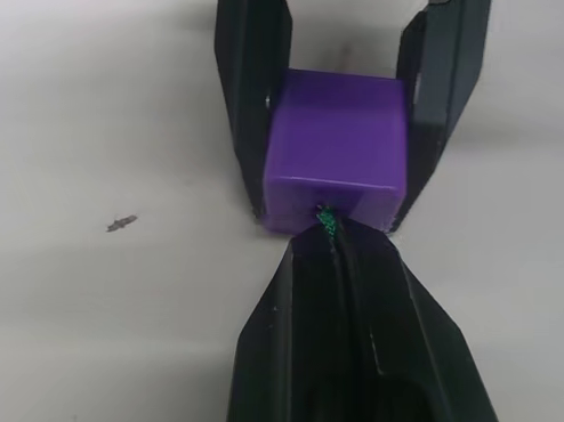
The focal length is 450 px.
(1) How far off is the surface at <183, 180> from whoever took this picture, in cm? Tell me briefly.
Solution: The surface at <183, 180> appears at a camera distance of 11.3 cm.
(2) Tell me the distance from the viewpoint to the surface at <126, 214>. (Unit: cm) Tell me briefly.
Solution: The camera sees the surface at <126, 214> at a depth of 10.9 cm.
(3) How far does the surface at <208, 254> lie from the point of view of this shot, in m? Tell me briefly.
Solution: The depth of the surface at <208, 254> is 0.104 m.
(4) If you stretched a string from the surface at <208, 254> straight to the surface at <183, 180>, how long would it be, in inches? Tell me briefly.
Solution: The Euclidean distance from the surface at <208, 254> to the surface at <183, 180> measures 0.8 in.
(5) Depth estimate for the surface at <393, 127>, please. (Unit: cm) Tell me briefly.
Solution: Along the camera's viewing axis, the surface at <393, 127> is 9.4 cm out.
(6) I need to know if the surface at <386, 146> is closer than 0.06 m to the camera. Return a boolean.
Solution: False
